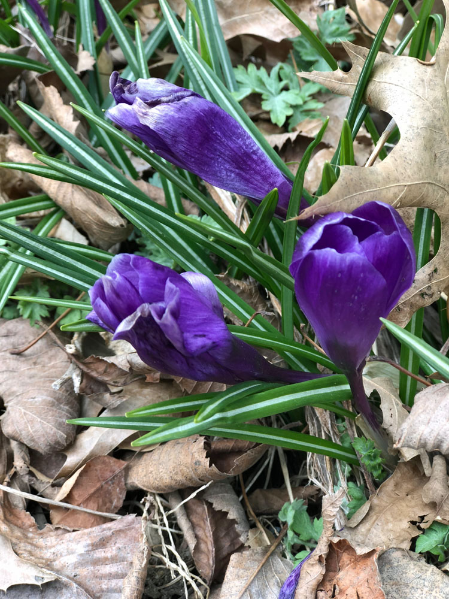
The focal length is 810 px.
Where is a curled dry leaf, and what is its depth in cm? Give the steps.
Pixel: (190, 463)
Edge pixels: (128, 474), (266, 449)
Apparent size = √((266 - 128)² + (474 - 449)²) = 140 px
Physical size ≈ 5.0 cm
Distance from the camera = focal length × physical size / apparent size = 810 × 5.0 / 140 = 28.9 cm
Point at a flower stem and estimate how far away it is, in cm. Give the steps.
Pixel: (365, 406)
Edge pixels: (352, 371), (387, 453)
Apparent size = √((387 - 352)² + (453 - 371)²) = 89 px
Physical size ≈ 2.6 cm
Distance from the camera = focal length × physical size / apparent size = 810 × 2.6 / 89 = 23.7 cm
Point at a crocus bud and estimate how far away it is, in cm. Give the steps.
Pixel: (177, 324)
Edge pixels: (100, 279), (314, 378)
Apparent size = √((314 - 100)² + (378 - 279)²) = 236 px
Physical size ≈ 6.0 cm
Distance from the camera = focal length × physical size / apparent size = 810 × 6.0 / 236 = 20.6 cm
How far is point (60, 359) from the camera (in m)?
0.331
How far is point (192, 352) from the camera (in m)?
0.209
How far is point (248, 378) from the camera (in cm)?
23.1
